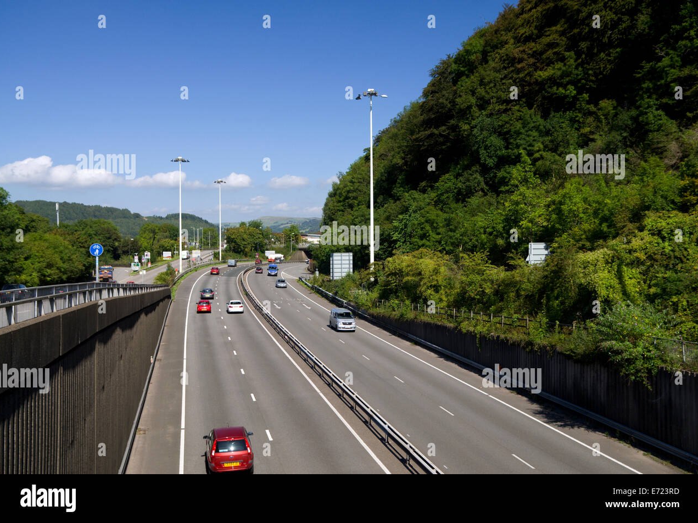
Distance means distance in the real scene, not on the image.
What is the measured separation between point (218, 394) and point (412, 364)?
11840 millimetres

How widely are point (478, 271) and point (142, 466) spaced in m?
24.2

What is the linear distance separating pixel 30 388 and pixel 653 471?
16.7m

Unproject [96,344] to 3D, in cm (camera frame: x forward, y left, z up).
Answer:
(1189, 612, -203)

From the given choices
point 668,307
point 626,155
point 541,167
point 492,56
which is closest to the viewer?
point 668,307

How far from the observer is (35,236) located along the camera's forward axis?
71519 mm

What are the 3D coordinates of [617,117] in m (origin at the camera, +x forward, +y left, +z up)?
(44.21, -24.30, 13.06)

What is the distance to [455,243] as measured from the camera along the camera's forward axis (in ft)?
165

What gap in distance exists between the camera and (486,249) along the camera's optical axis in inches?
1658

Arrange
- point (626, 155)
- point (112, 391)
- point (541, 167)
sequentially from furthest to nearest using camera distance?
point (541, 167) > point (626, 155) > point (112, 391)

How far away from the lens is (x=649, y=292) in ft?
71.8

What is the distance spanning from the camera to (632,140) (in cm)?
4149

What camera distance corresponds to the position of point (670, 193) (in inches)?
1085

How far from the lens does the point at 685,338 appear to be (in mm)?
18555

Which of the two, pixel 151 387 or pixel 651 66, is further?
pixel 651 66

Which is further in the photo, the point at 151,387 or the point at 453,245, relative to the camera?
the point at 453,245

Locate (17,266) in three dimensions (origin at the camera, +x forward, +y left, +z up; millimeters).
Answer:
(60948, 41279, -688)

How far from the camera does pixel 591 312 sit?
2513 cm

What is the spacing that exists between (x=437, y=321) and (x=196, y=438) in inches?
784

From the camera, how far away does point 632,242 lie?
76.3ft

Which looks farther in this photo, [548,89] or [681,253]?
[548,89]

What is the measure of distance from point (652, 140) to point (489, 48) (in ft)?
98.9

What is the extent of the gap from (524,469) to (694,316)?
10.0 meters
